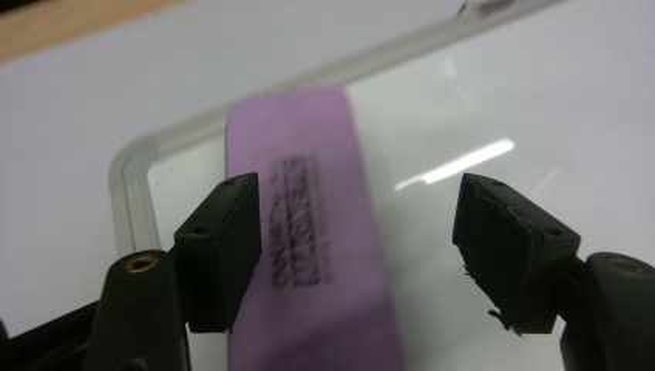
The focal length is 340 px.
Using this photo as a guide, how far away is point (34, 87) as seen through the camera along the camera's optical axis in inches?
8.24

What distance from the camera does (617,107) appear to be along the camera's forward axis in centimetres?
15.1

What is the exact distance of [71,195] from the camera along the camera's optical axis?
171 millimetres

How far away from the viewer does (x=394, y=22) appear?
0.199 m

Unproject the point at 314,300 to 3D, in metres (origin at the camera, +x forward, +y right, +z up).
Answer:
(0.083, -0.003, -0.028)

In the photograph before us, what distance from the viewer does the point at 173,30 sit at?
0.219 m

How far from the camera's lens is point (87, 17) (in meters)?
0.262

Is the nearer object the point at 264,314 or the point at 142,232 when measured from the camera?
the point at 264,314

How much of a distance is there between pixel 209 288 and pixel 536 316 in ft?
0.205

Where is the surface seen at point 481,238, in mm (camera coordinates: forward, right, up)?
(73, 34, -12)

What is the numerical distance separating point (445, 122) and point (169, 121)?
0.146 meters

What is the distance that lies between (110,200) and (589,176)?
0.220 m

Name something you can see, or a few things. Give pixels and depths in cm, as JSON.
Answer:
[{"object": "purple eraser", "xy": [317, 232], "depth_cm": 9.0}]

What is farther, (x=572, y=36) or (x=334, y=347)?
(x=572, y=36)

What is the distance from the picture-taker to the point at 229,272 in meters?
0.069

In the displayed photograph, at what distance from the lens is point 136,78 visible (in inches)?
8.00

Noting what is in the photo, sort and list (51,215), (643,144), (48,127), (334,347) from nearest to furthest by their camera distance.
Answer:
1. (334,347)
2. (643,144)
3. (51,215)
4. (48,127)

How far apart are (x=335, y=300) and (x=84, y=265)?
0.444ft
